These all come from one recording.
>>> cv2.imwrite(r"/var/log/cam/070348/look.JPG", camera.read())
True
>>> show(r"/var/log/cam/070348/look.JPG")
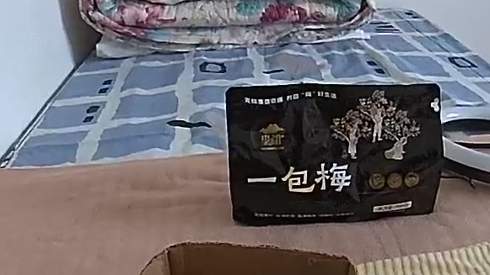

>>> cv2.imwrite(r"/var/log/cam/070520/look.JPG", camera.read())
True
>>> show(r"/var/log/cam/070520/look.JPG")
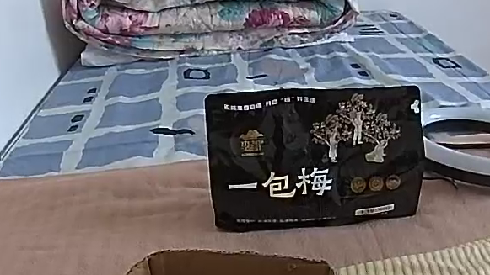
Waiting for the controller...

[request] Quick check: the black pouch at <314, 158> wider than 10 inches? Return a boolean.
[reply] False
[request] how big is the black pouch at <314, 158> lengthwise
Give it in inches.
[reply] From one end to the other, the black pouch at <314, 158> is roughly 9.3 inches.
